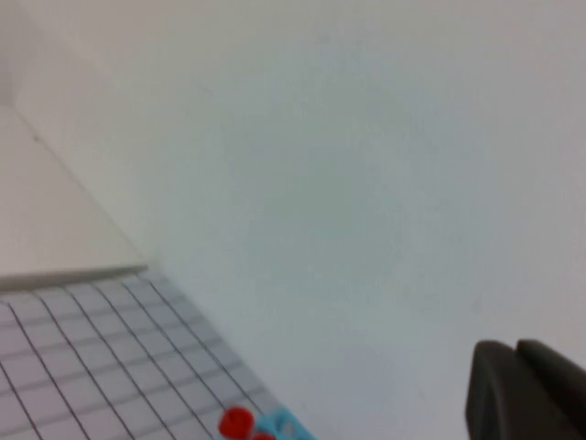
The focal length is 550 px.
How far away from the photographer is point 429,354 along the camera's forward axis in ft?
1.595

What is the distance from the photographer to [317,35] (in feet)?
1.803

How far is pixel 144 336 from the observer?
0.650 m

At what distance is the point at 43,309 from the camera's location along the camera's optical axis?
0.629 meters

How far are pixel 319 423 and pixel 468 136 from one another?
0.326m

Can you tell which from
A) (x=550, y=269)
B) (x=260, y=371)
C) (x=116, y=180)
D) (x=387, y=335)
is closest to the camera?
(x=550, y=269)

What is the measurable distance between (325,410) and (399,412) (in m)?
0.093

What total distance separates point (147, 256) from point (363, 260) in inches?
15.60

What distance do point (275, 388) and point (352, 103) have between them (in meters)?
0.330

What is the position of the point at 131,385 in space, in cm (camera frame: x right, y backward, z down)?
(-16.0, -57.9, 16.5)

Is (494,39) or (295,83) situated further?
(295,83)

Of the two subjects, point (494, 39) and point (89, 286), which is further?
point (89, 286)

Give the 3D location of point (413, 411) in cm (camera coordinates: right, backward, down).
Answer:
(11.4, -49.7, 16.4)

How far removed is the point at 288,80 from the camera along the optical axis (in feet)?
1.927

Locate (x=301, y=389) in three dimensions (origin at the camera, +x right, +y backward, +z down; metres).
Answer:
(0.017, -0.600, 0.175)

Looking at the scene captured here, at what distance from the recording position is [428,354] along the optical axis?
1.600 feet

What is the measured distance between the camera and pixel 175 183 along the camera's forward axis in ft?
2.468

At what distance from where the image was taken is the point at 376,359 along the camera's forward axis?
0.529 meters

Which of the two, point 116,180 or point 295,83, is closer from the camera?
point 295,83

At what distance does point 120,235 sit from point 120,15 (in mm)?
331

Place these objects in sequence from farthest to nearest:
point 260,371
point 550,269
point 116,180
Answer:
point 116,180, point 260,371, point 550,269

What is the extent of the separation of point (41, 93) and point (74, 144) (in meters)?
0.157

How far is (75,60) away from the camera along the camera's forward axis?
3.046ft
